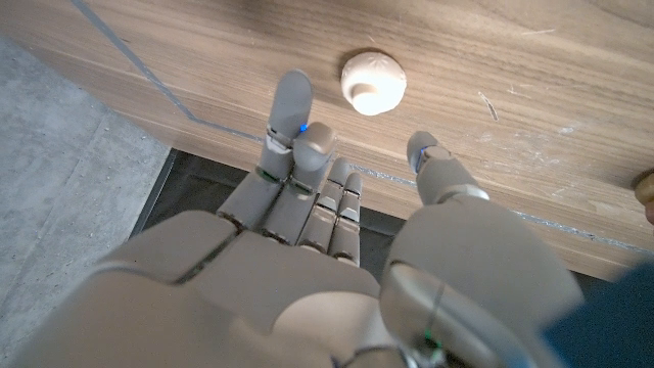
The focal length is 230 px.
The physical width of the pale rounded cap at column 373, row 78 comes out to 5 centimeters.
